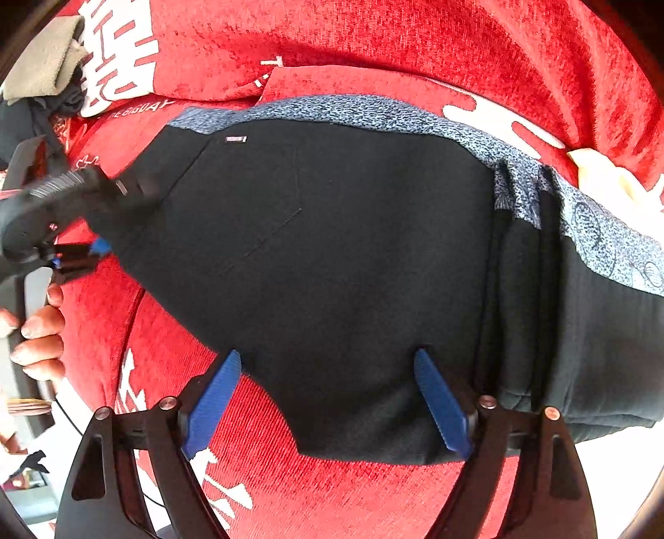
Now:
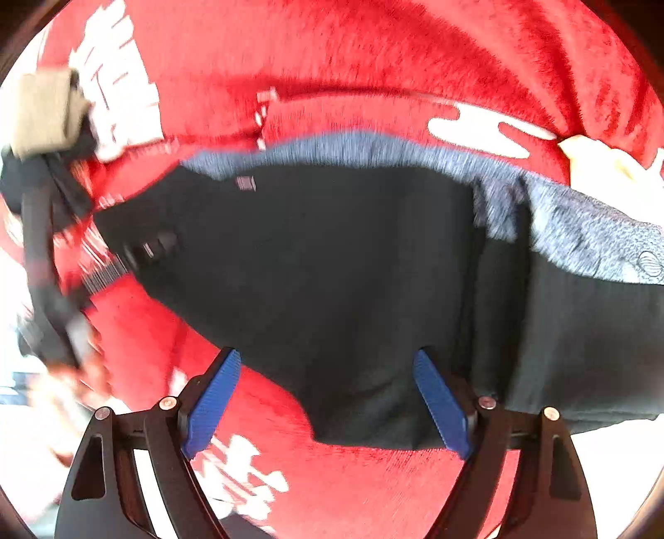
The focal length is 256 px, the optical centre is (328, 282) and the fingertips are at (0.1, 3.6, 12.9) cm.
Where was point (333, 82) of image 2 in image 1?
[349, 53]
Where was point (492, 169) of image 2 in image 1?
[515, 155]
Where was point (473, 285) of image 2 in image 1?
[497, 271]
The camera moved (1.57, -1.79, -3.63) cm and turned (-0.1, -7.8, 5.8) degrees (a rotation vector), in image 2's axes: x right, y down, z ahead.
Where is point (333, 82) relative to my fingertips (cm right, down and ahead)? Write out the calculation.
Same point in image 1: (349, 53)
Lens distortion: too large to triangulate
Depth by eye ≈ 20.9 cm
Right of the camera ≈ 0.6 cm
Down from the camera ≈ -21.0 cm
From the fingertips = (right, down, depth) - fingertips = (0.6, -21.0, 20.9) - (0.1, 3.6, 12.9) = (0.5, -24.6, 8.0) cm
Would closing now pinch that exact spot? no
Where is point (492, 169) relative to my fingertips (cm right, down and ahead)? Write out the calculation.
Same point in image 1: (515, 155)
Lens distortion: too large to triangulate
Depth by eye ≈ 14.4 cm
Right of the camera ≈ 11.9 cm
Down from the camera ≈ -8.2 cm
From the fingertips = (right, down, depth) - fingertips = (11.9, -8.2, 14.4) - (0.1, 3.6, 12.9) = (11.8, -11.8, 1.5) cm
Would closing now pinch that exact spot? no
